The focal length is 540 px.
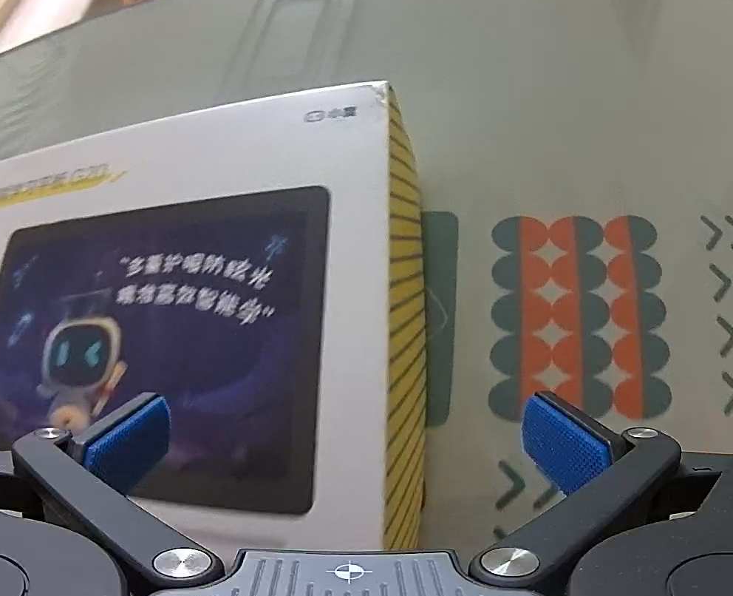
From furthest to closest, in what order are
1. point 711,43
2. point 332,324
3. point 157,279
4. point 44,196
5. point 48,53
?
point 48,53 → point 711,43 → point 44,196 → point 157,279 → point 332,324

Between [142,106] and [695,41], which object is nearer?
[695,41]

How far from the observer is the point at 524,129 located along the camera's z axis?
26.7cm

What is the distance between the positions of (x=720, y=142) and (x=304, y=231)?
0.22 m

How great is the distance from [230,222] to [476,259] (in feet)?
0.37

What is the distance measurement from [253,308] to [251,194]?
0.148 feet

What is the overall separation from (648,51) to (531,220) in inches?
5.58

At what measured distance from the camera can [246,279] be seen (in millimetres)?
182

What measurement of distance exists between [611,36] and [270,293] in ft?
0.84

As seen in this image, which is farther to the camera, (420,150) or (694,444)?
(420,150)

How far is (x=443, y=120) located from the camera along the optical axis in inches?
10.96

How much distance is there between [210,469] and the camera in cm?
15.9

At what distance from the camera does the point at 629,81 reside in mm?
265

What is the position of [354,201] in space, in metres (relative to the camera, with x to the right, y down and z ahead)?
(-0.004, -0.032, 0.185)

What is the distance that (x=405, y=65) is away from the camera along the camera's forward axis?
30.0cm

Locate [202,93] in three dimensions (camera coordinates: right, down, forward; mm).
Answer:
(-105, -131, 328)

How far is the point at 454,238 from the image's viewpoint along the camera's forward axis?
0.25 meters

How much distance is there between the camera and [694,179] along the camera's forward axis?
0.24 metres

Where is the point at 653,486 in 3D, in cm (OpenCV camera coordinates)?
(4.5, 3.0, 7.5)

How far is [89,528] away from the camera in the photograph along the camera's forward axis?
0.204 ft

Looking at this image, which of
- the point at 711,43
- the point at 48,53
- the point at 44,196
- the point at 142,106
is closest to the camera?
the point at 44,196

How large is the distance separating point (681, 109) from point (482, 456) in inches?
8.22

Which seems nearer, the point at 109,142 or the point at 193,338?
the point at 193,338
